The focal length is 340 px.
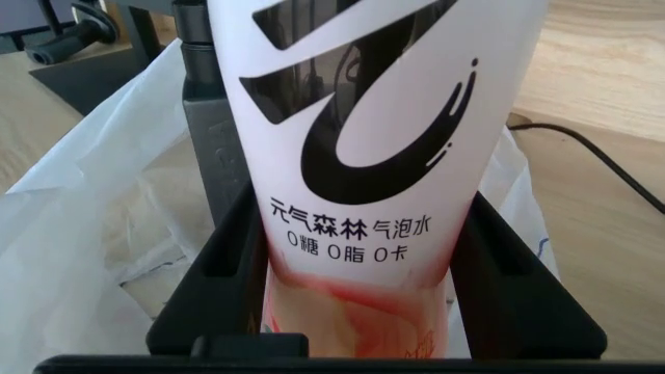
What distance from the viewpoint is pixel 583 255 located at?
20.4cm

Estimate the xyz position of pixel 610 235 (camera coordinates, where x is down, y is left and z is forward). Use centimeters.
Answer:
(3.0, -18.1, 21.7)

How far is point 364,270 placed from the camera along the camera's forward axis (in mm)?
81

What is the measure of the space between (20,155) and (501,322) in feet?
1.280

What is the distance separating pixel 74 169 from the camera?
173mm

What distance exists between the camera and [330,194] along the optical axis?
0.225 ft

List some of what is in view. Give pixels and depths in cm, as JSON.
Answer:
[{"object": "bottle", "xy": [364, 155], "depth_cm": 6.2}]

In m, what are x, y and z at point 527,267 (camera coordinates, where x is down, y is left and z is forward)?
(0.018, -0.045, 0.078)

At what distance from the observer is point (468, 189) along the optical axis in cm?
7.6

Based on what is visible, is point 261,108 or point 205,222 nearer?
point 261,108

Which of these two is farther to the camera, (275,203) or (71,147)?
(71,147)

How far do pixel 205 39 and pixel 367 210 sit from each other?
0.119 meters

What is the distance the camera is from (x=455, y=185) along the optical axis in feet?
0.234

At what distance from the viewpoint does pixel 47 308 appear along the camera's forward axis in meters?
0.148

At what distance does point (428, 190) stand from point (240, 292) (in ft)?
0.149

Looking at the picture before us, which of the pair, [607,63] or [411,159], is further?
[607,63]

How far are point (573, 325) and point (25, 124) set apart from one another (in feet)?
1.534

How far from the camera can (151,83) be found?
0.618 ft
